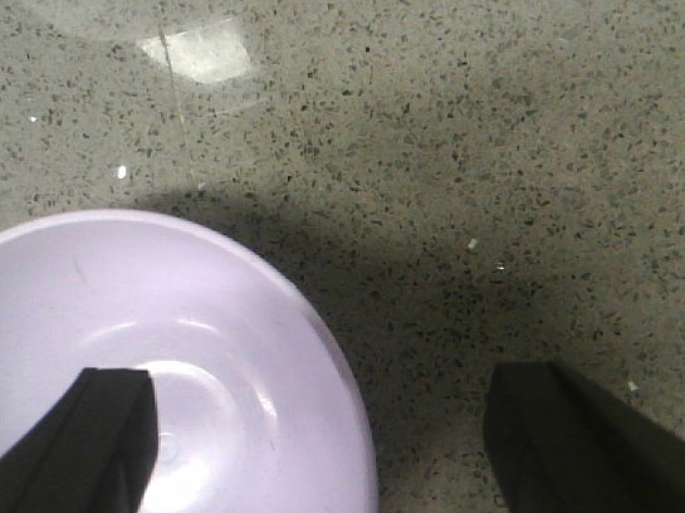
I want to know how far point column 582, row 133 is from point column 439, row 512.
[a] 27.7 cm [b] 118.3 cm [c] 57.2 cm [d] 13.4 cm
[d]
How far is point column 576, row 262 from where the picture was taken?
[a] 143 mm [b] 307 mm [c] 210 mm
[c]
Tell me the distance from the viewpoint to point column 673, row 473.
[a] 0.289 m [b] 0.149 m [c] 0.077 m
[c]
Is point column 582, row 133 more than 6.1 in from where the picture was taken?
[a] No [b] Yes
[b]
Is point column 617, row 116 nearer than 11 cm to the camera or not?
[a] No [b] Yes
[a]
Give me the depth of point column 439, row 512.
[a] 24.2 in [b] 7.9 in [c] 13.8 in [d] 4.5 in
[b]
